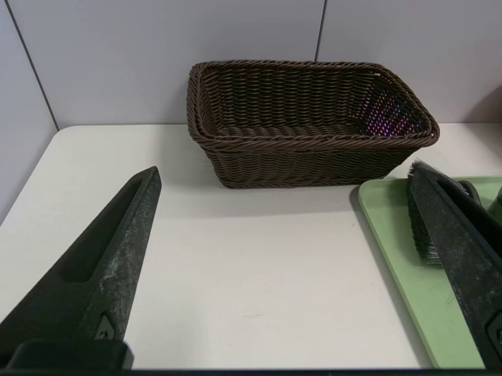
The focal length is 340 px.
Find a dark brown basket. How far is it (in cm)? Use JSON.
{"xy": [299, 123], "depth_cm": 54.9}
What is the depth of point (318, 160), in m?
0.400
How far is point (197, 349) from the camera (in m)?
0.294
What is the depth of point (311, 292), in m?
0.339
